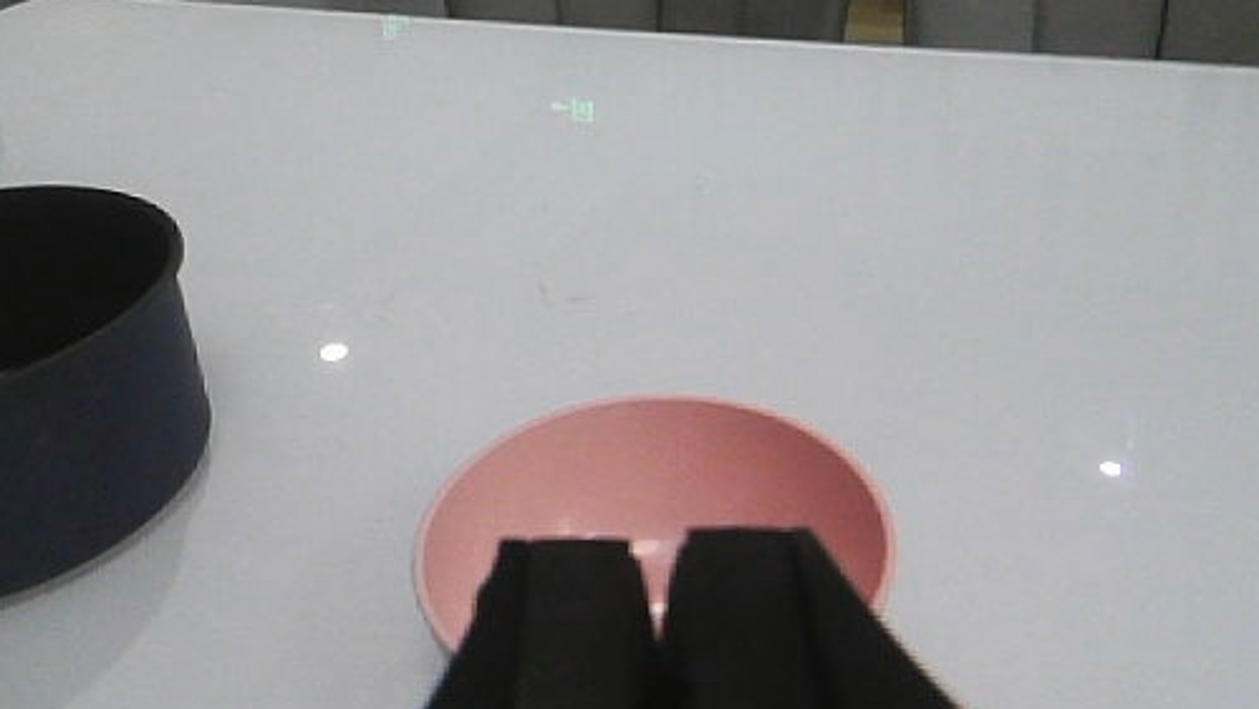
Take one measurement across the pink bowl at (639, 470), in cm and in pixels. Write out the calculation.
True size ≈ 13.3 cm
Opposite edges: (419, 534), (877, 491)
Size in pixels = √((877 − 419)² + (534 − 491)²) = 460 px
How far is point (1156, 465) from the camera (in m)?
0.457
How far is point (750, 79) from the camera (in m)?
0.838
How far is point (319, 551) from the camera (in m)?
0.435
